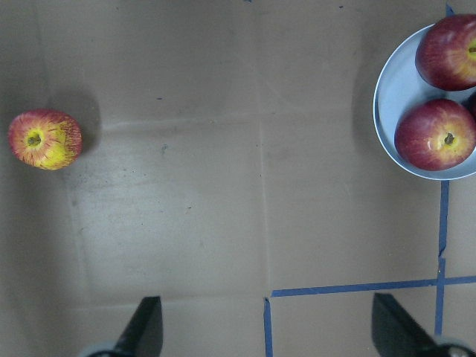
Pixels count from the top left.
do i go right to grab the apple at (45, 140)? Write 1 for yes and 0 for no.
0
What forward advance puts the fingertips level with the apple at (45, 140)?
Approx. 22.0 centimeters
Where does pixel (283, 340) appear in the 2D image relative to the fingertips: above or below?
Below
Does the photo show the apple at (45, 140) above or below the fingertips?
Above
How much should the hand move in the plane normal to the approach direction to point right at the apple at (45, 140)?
22.4 centimeters to the left, 7.7 centimeters up
